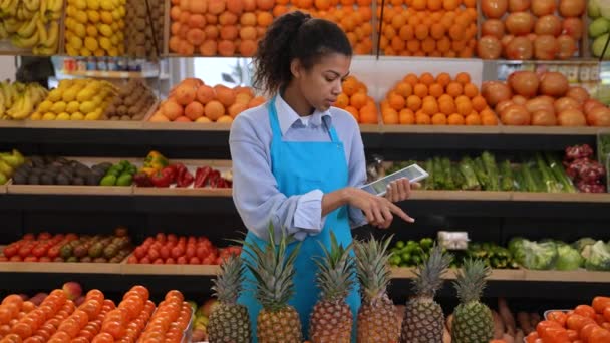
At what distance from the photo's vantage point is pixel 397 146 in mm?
4996

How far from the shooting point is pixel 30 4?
5254mm

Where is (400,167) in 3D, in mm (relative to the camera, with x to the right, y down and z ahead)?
(658, -24, 5090)

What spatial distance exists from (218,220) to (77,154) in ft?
3.75

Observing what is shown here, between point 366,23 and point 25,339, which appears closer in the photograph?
point 25,339

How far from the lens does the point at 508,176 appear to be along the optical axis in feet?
16.5

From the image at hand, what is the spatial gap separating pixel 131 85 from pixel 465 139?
7.86 ft

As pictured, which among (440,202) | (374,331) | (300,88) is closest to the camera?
(374,331)

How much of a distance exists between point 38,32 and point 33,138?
2.60 feet

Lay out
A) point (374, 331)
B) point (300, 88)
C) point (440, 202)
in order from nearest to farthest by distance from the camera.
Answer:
point (374, 331) < point (300, 88) < point (440, 202)

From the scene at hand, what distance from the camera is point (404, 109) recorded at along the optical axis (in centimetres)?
507

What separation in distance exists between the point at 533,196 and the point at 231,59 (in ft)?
7.59

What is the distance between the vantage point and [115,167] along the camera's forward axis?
507cm

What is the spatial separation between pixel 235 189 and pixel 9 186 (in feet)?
9.57

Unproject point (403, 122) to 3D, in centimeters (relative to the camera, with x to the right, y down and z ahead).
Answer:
(67, -33, 499)

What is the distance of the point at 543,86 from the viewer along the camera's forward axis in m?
5.31

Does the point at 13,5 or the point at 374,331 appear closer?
the point at 374,331

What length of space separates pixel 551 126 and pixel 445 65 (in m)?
0.90

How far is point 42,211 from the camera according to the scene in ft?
17.7

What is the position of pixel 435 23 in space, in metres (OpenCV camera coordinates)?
(0.92, -1.04, 5.19)

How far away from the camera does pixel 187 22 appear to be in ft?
17.3

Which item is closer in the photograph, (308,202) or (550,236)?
(308,202)

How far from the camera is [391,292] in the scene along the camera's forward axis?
194 inches
